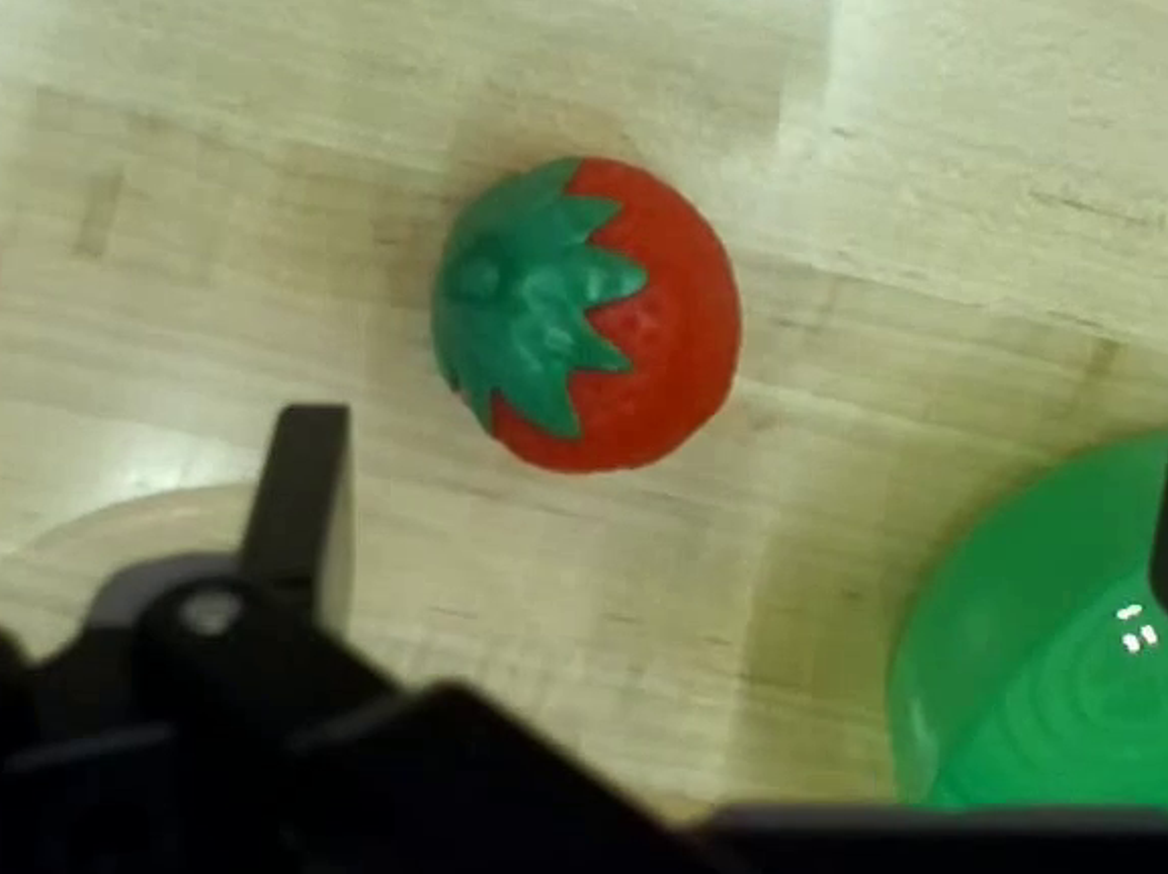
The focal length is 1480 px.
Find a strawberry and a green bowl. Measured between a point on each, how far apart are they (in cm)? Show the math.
Strawberry: at (581, 284), depth ~ 19.1 cm
Green bowl: at (1059, 703), depth ~ 26.5 cm
Gap across the image ~ 11.6 cm
Depth gap = 26.5 - 19.1 = 7.4 cm
Total distance = sqrt(gap across the image**2 + depth gap**2) = sqrt(11.6**2 + 7.4**2) = 13.8 cm
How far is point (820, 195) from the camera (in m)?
0.23
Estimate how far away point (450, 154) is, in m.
0.22
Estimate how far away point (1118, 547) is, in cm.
21.4
